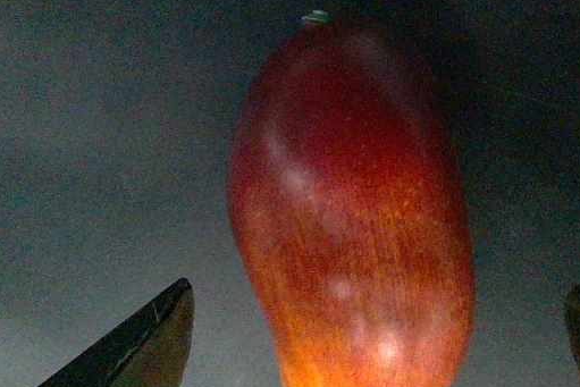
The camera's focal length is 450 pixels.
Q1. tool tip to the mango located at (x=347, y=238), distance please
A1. 0.015 meters

